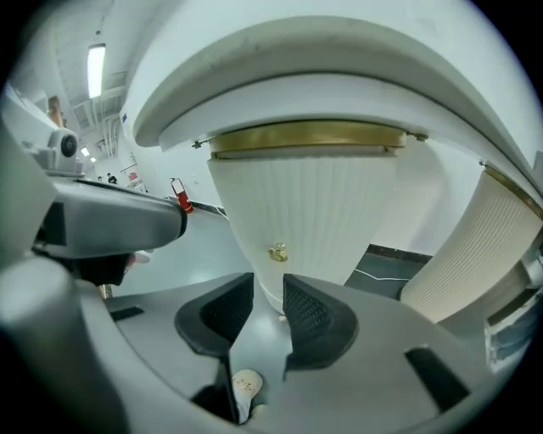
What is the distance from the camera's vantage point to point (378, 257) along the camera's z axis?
678 mm

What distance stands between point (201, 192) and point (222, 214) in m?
0.364

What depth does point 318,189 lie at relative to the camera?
0.412 feet

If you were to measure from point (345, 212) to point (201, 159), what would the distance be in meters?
1.221

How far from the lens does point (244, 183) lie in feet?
0.493

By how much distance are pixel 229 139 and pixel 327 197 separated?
0.125 m

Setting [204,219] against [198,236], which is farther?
[204,219]

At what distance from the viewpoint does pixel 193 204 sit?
158.7cm

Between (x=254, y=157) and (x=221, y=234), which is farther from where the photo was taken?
(x=221, y=234)

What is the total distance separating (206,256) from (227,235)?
25.7cm

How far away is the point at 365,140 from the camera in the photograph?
0.303ft

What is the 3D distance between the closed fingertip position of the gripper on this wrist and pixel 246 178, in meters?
0.104

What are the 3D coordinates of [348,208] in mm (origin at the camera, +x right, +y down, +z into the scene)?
(88, -7, 134)

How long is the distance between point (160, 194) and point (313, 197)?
3.167 m

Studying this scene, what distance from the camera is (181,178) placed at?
1364mm

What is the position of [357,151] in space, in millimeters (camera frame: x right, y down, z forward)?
(81, -59, 99)

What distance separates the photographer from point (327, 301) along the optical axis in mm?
59

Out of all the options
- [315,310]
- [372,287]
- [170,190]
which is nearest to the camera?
[315,310]

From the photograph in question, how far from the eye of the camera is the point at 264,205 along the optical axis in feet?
0.522

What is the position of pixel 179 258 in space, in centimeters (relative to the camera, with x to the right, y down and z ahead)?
(-79.0, 38.6, 92.5)

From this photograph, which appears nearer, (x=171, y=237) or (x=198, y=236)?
(x=171, y=237)

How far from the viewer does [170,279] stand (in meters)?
0.776

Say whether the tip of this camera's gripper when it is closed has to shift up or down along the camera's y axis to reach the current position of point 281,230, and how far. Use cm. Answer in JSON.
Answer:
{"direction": "up", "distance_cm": 3.1}

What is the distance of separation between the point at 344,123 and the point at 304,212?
99mm

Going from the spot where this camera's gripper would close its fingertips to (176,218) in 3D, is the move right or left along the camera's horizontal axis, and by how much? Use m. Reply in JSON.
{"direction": "left", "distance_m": 0.051}

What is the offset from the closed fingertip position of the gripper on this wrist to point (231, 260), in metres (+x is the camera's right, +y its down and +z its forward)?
(-0.286, 0.287, 0.769)

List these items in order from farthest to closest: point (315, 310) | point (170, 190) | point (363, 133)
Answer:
point (170, 190)
point (363, 133)
point (315, 310)
